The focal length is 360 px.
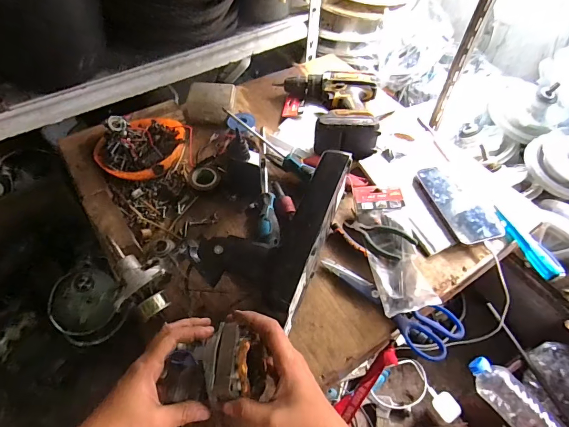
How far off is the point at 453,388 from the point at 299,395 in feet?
1.915

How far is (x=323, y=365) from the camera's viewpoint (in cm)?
47.3

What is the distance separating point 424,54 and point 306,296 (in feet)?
2.348

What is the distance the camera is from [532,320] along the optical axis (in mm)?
751

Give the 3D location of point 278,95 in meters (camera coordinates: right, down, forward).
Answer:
(-0.013, -0.260, 0.798)

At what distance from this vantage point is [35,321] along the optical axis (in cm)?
68.2

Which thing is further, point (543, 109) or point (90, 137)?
point (543, 109)

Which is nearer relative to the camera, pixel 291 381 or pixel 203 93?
pixel 291 381

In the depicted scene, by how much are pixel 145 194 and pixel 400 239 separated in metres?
0.429

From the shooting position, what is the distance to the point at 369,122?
2.098 ft

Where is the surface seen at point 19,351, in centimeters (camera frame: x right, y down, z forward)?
(-48.9, 25.4, 66.9)

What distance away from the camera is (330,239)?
58.9 cm

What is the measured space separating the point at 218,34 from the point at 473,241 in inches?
25.08

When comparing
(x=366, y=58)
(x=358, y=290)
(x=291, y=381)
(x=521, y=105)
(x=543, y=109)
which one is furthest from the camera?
(x=366, y=58)

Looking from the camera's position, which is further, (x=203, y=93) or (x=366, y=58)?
(x=366, y=58)

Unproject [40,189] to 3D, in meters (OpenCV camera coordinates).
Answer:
(-0.500, -0.049, 0.744)

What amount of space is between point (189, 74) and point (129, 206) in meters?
0.322

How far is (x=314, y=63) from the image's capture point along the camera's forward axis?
899 mm

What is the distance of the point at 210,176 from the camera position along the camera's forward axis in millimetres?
634

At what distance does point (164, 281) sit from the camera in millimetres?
511

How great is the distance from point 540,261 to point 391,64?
59.6cm

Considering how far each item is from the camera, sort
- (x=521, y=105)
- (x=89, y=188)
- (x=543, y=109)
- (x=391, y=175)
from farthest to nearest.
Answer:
(x=521, y=105)
(x=543, y=109)
(x=391, y=175)
(x=89, y=188)

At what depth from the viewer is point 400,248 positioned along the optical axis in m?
0.551
